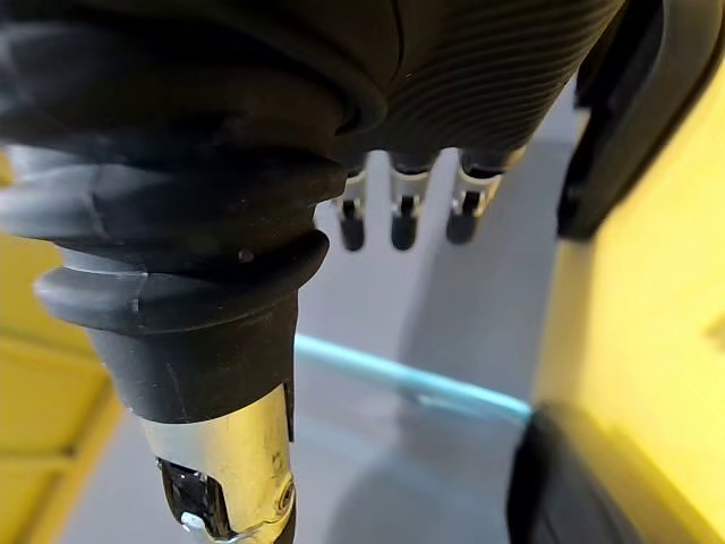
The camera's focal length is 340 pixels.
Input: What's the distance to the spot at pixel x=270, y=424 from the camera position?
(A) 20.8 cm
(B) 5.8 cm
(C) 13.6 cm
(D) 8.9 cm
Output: D
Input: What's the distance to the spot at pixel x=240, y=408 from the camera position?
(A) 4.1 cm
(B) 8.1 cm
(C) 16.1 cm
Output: B
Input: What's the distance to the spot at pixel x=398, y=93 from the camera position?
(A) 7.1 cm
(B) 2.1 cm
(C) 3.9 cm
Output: A
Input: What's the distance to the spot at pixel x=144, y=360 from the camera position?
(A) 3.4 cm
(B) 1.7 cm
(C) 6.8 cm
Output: C
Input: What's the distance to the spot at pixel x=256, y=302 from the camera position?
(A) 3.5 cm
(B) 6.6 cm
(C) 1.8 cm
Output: B
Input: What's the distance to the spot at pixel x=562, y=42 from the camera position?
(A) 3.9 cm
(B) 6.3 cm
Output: B
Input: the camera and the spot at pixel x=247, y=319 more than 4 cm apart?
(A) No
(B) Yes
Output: B
